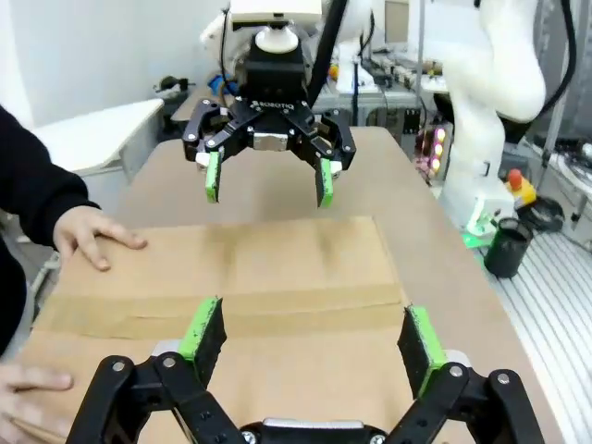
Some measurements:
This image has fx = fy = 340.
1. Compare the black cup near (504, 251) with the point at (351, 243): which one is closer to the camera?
point at (351, 243)
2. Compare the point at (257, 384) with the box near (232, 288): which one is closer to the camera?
point at (257, 384)
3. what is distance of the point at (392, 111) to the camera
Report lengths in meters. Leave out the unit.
1.729
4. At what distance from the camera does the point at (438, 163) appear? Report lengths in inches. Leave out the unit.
78.7
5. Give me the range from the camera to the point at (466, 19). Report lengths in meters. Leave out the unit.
1.321
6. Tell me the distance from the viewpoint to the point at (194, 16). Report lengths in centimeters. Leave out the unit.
242.5
